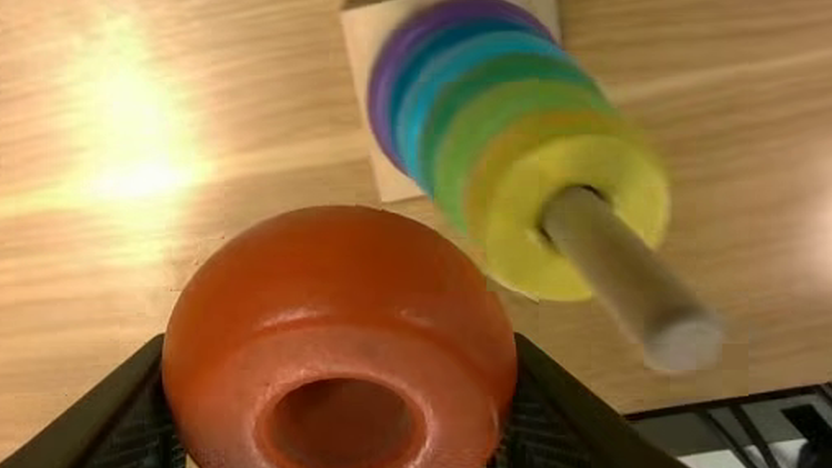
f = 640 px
To pick up the round wooden peg, how wide is it across, in cm? Approximately 1.3 cm
How far away from the viewer does the round wooden peg sit, in cm? Approximately 11.8 cm
